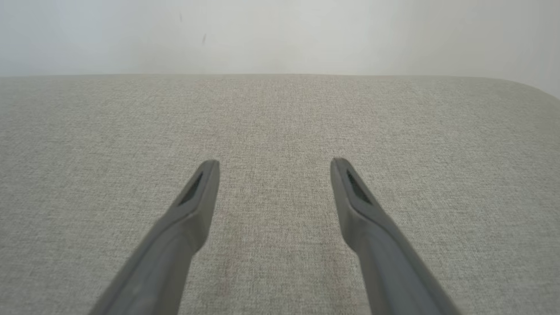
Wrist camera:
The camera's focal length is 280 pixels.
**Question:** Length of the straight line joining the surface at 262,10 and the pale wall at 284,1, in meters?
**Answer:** 0.038 metres.

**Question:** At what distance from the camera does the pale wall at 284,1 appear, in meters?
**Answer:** 0.440 metres.

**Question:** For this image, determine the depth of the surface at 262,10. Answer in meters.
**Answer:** 0.448 metres.

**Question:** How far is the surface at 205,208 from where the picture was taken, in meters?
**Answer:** 0.094 metres.

